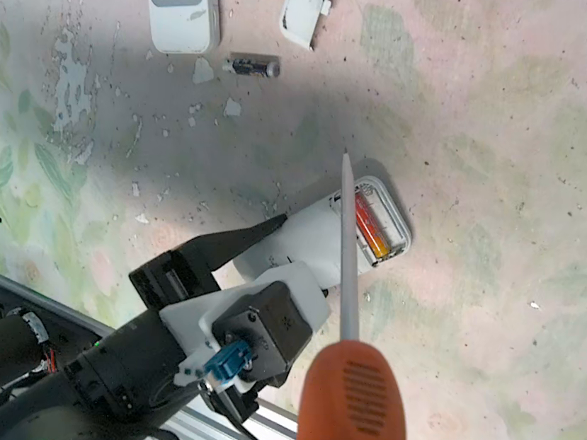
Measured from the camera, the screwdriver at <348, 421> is 8.4 cm away.
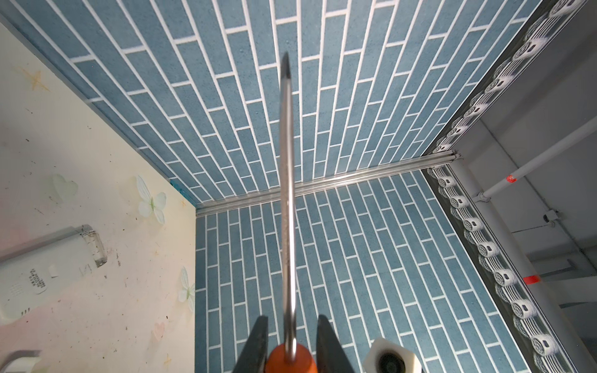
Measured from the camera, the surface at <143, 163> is 47.9 cm away.
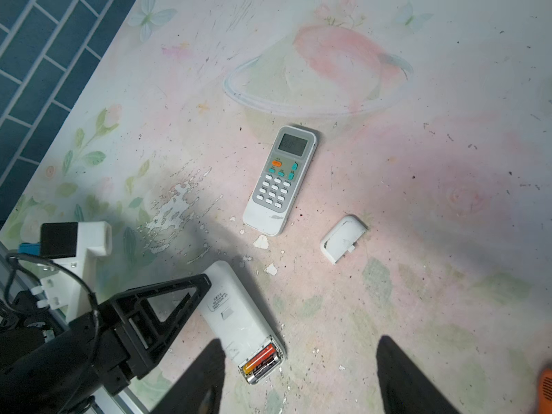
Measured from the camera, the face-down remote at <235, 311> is 27.8 cm away.
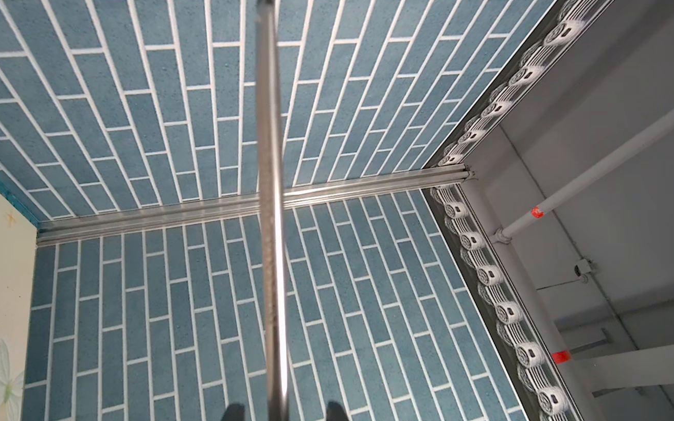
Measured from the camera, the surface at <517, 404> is 70.1 cm away.
